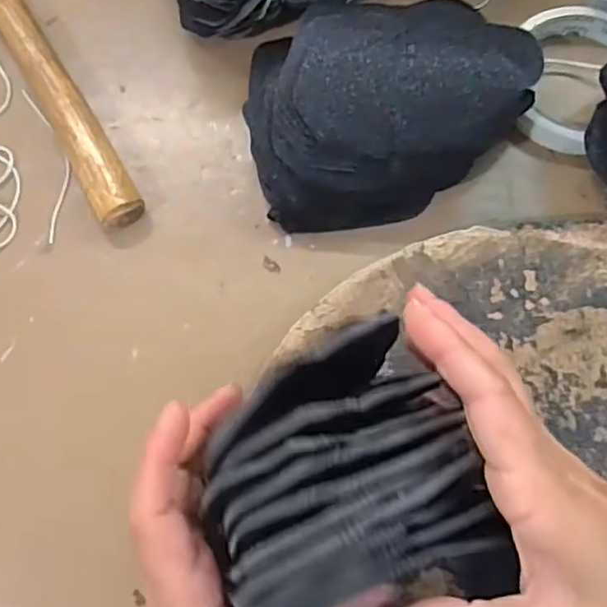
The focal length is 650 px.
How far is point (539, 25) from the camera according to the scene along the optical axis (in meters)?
0.371

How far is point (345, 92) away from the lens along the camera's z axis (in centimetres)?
31.7

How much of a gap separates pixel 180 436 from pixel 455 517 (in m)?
0.105

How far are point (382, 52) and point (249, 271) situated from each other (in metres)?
0.134

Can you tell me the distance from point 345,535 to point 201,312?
17.0 cm

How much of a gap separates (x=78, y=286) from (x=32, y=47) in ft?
0.493

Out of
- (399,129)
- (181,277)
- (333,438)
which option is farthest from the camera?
(181,277)

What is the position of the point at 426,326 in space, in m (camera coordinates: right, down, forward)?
(0.045, 0.008, 0.237)

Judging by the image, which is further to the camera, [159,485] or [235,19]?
[235,19]

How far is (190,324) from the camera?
35.0 cm

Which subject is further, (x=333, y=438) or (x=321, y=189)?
(x=321, y=189)

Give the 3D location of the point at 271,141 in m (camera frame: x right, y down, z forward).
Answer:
(-0.017, -0.084, 0.329)

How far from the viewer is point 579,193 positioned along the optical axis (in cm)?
36.1

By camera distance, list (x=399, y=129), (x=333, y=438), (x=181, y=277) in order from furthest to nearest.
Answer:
(x=181, y=277) → (x=399, y=129) → (x=333, y=438)

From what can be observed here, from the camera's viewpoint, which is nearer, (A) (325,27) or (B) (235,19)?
(A) (325,27)

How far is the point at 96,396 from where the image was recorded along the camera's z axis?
34.0 centimetres

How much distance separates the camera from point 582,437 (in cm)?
31.4

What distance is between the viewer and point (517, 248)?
0.341m

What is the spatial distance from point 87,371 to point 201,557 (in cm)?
13.8

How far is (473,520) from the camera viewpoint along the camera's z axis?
241mm

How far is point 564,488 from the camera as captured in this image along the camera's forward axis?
222 millimetres

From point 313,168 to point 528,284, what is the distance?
0.415 feet

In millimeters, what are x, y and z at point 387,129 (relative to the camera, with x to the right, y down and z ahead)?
(42, -87, 319)
